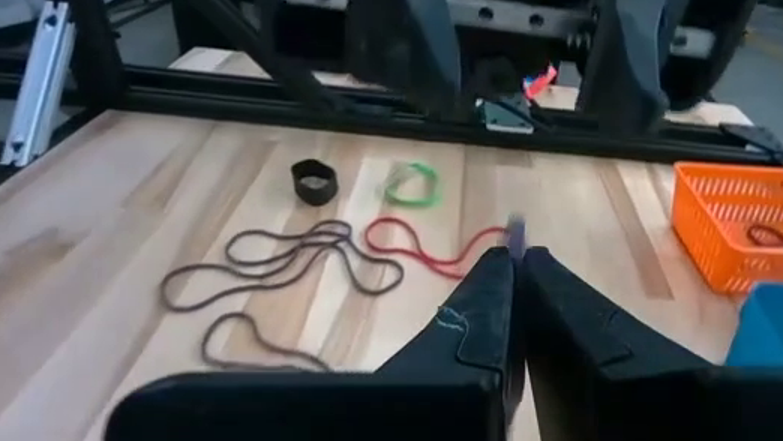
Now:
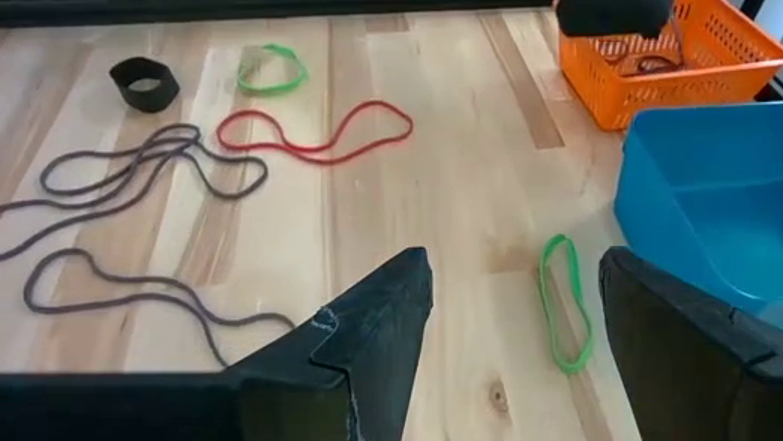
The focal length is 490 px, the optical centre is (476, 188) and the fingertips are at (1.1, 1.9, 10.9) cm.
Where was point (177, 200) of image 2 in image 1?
[327, 286]
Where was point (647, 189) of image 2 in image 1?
[762, 355]
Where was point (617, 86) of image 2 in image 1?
[731, 252]
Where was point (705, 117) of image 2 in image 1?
out of view
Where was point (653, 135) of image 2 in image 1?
[771, 306]
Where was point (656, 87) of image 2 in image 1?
[770, 260]
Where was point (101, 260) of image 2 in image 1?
[262, 327]
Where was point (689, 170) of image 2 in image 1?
out of view
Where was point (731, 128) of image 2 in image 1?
out of view
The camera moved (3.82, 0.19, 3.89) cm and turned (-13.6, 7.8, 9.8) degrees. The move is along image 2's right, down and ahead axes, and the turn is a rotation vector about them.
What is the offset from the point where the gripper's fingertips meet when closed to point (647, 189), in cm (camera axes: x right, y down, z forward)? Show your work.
In image 1: (762, 355)
Lens distortion: small, but the shift is too small to rely on once the turn is undone
Depth ≈ 26.0 cm
Right of the camera = (x - centre x) · depth / focal length = (647 - 476) · 26.0 / 490 = 9.1 cm
Down from the camera = (y - centre y) · depth / focal length = (189 - 188) · 26.0 / 490 = 0.1 cm
Offset = (right, down, depth) - fingertips = (9.1, 0.1, 26.0) - (1.1, 1.9, 10.9) = (8.0, -1.8, 15.1) cm
Between the fingers? no
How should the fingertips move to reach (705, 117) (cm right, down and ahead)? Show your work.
In image 1: out of view, so can't triangulate
Depth ≈ 29.2 cm
Right of the camera ≈ 13.8 cm
Down from the camera ≈ -4.2 cm
Offset = (right, down, depth) - fingertips = (13.8, -4.2, 29.2) - (1.1, 1.9, 10.9) = (12.7, -6.1, 18.3) cm
Between the fingers? no
